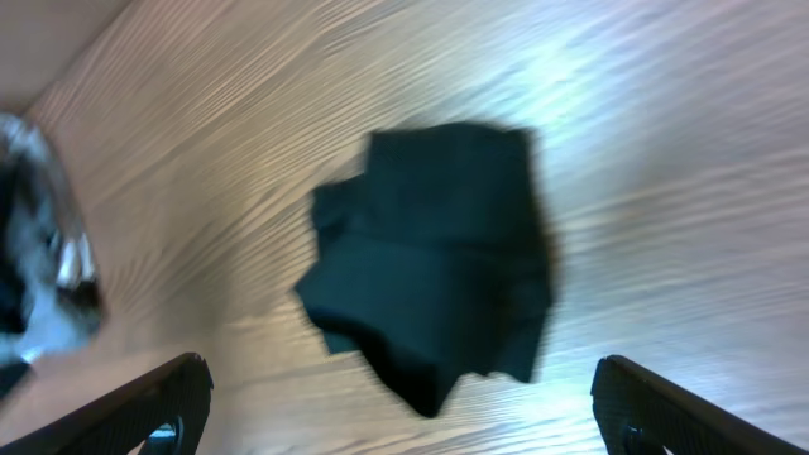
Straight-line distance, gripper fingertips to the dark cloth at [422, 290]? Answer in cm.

18.5 centimetres

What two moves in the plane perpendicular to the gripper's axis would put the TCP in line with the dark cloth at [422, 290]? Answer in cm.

1.4 centimetres right and 8.4 centimetres down

